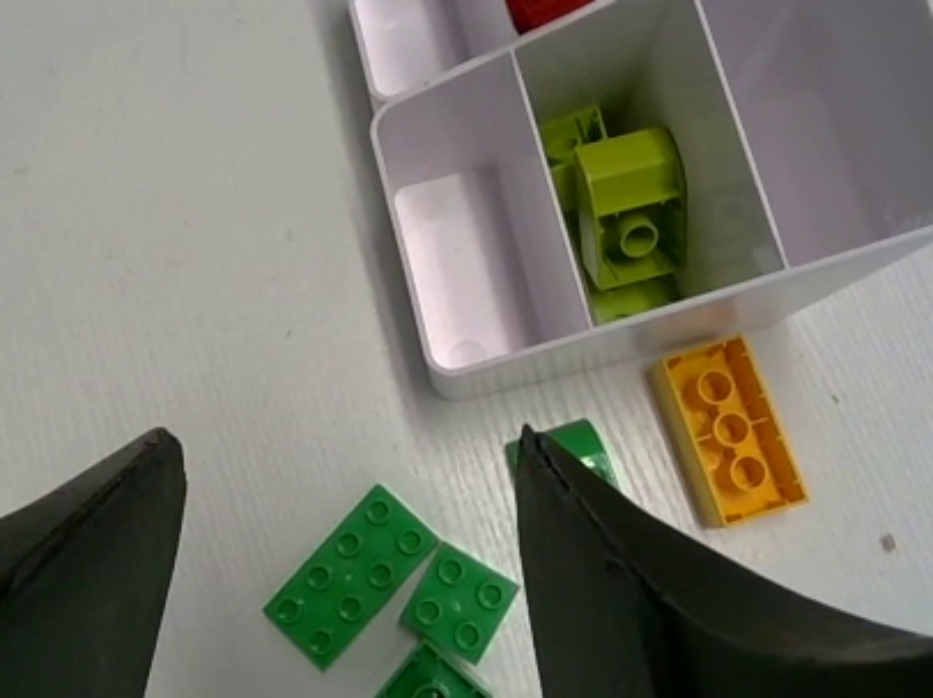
To touch the orange lego near (736,455) and then the green brick near (378,545), should the gripper travel to the right or left? Return JSON.
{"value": "left"}

If the picture stays fixed, which way must the frame move to put the orange lego near (736,455) in the centre, left or right? Return JSON.
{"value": "right"}

